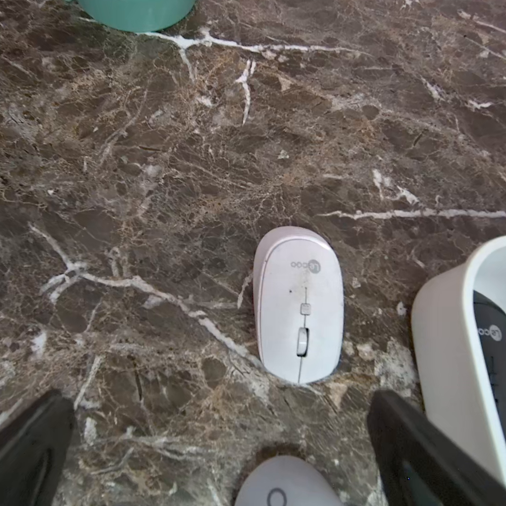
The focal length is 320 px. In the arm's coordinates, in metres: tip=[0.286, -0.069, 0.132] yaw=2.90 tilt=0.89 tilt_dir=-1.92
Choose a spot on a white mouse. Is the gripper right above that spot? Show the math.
White mouse: at (299, 304)
Where the gripper would land: (197, 388)
Error right in the picture ~ 0.061 m
Error up in the picture ~ 0.045 m
Picture right, in the arm's axes = (cos(yaw), sin(yaw)) = (cos(2.90), sin(2.90)) = (-0.971, 0.239)
Picture up, in the arm's axes = (-sin(yaw), cos(yaw)) = (-0.239, -0.971)
Move = error right * picture right + error up * picture up = 0.061 * (-0.971, 0.239) + 0.045 * (-0.239, -0.971) = (-0.070, -0.029) m
Goal = tip + move = (0.286, -0.069) + (-0.070, -0.029) = (0.216, -0.098) m
Length of the move = sqrt((-0.070)**2 + (-0.029)**2) = 0.076 m
Lined up (within 0.02 m)? 0.076 >= 0.02, so no
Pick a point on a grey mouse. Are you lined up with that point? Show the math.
Grey mouse: at (282, 485)
Where the gripper would land: (197, 388)
Error right in the picture ~ 0.046 m
Error up in the picture ~ -0.045 m
Picture right, in the arm's axes = (cos(yaw), sin(yaw)) = (cos(2.90), sin(2.90)) = (-0.971, 0.239)
Picture up, in the arm's axes = (-sin(yaw), cos(yaw)) = (-0.239, -0.971)
Move = error right * picture right + error up * picture up = 0.046 * (-0.971, 0.239) + (-0.045) * (-0.239, -0.971) = (-0.034, 0.055) m
Goal = tip + move = (0.286, -0.069) + (-0.034, 0.055) = (0.252, -0.014) m
Length of the move = sqrt((-0.034)**2 + 0.055**2) = 0.065 m
Lined up (within 0.02 m)? 0.065 >= 0.02, so no
